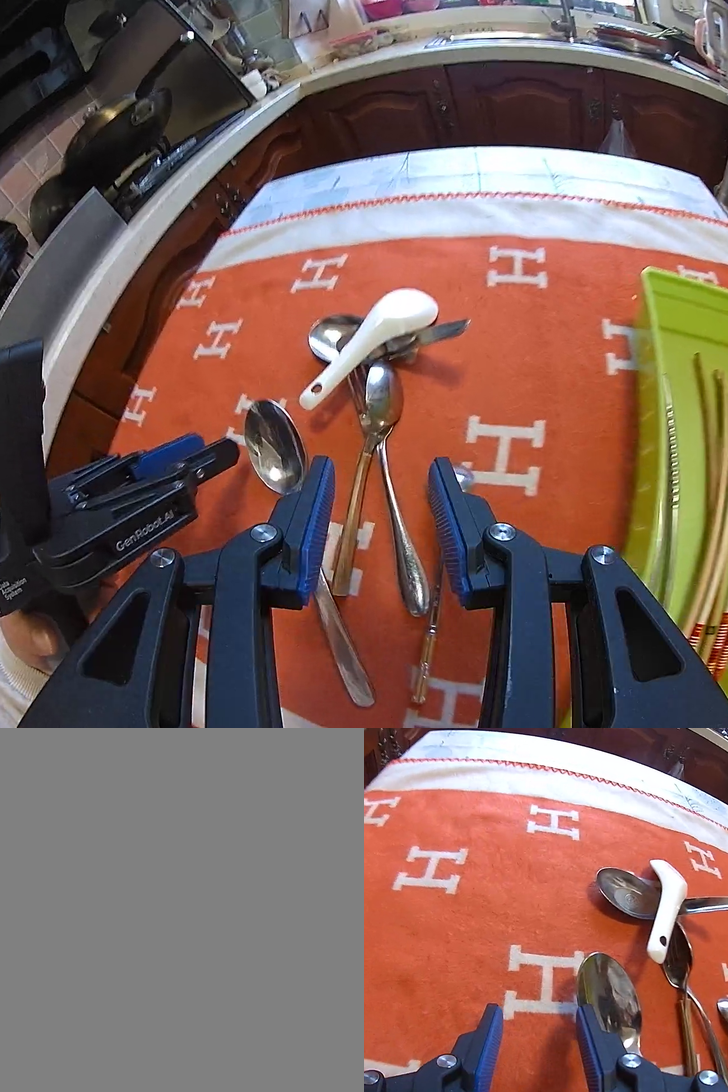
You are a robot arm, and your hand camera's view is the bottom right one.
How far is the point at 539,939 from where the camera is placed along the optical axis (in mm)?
163

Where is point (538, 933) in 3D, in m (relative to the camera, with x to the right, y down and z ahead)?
(-0.004, 0.015, 0.165)

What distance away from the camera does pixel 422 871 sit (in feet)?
0.570

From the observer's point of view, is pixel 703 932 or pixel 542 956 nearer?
pixel 542 956

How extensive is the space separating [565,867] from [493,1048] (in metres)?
0.145

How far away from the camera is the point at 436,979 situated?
135 mm

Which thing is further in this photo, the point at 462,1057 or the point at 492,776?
the point at 492,776

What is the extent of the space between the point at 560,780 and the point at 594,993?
0.808 feet

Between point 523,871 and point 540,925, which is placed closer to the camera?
point 540,925

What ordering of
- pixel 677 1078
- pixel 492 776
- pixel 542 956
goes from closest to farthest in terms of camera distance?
pixel 677 1078, pixel 542 956, pixel 492 776

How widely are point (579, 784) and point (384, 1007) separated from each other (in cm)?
29.0

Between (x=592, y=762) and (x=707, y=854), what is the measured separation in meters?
0.207

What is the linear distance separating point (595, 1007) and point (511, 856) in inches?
4.97

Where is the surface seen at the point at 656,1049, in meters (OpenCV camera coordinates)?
(0.070, 0.084, 0.137)

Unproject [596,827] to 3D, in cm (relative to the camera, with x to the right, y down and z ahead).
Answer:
(4.8, -7.9, 24.1)

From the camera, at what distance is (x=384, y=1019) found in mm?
115

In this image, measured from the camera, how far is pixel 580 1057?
12.7 cm

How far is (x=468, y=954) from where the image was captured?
14.8 centimetres

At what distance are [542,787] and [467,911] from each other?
17.1 cm

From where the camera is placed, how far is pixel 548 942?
163mm

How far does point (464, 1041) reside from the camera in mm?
85

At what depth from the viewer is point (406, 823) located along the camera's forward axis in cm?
19.8

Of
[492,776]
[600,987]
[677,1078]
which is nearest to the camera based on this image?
[677,1078]
